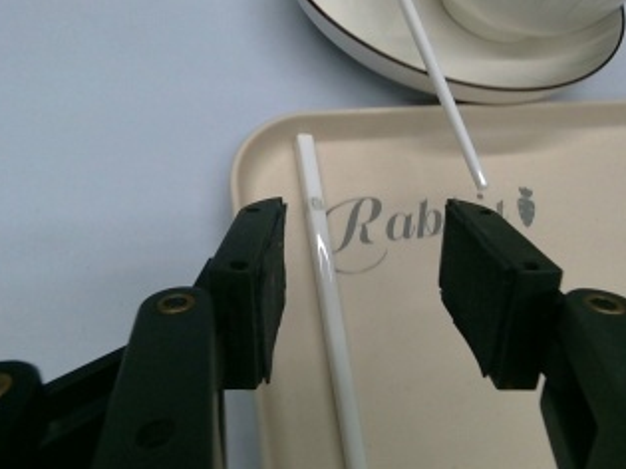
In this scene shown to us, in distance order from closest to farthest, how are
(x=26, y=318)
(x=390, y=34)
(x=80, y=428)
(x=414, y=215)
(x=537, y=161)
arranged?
(x=80, y=428), (x=26, y=318), (x=414, y=215), (x=537, y=161), (x=390, y=34)

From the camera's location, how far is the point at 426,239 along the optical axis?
0.170 meters

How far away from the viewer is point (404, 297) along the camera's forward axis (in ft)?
0.520

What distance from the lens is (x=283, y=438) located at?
0.130m

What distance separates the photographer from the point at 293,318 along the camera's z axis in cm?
14.9

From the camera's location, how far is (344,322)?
0.496 feet

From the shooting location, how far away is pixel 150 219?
0.163 metres

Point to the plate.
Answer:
(551,80)

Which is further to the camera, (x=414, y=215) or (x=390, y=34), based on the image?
(x=390, y=34)

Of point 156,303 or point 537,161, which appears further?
point 537,161

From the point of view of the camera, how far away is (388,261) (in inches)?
6.45

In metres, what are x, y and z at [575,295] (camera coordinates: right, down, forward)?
(0.046, 0.011, 0.073)

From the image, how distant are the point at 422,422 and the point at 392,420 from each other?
1.0 centimetres

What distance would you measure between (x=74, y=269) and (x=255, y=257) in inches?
3.92

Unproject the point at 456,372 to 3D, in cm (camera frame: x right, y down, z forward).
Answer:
(5.0, 4.9, 14.9)

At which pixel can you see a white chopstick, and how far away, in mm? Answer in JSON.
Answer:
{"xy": [328, 295], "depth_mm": 154}

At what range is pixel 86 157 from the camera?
17.1 centimetres

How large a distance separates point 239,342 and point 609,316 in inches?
2.49

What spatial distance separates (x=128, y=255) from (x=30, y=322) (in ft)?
0.116
